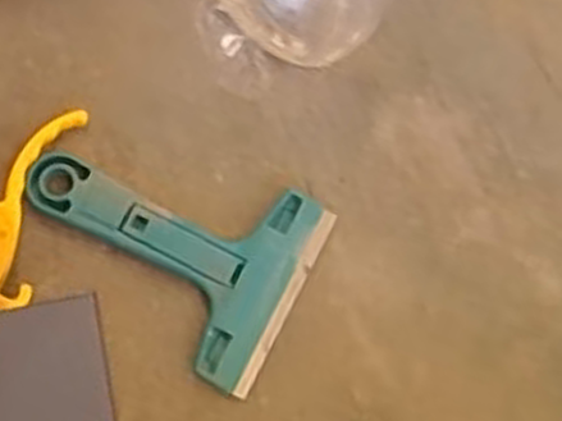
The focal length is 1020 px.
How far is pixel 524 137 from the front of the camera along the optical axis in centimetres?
53.1

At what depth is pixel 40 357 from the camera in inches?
11.67

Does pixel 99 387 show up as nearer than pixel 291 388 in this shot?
Yes

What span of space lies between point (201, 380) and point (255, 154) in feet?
0.385

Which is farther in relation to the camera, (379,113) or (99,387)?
(379,113)

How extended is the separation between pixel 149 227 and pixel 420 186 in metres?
0.138

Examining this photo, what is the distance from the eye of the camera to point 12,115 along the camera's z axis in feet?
1.680

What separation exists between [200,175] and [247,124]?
0.128 feet

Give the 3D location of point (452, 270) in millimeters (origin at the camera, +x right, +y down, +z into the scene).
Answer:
(83, 29, 508)

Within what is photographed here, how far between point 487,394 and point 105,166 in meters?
0.213

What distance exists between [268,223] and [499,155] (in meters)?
0.126

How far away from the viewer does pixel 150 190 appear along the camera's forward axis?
19.72 inches

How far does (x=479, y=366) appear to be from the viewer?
49.7cm

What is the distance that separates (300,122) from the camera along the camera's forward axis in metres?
0.524

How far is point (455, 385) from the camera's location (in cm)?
49.2

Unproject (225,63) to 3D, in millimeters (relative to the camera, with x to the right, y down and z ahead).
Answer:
(-29, -78, 532)

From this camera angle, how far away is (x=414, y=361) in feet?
1.620

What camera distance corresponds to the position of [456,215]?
51.6cm

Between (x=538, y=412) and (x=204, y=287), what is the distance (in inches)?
6.55

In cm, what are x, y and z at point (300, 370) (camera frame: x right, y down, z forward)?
(0.8, 7.5, 48.6)
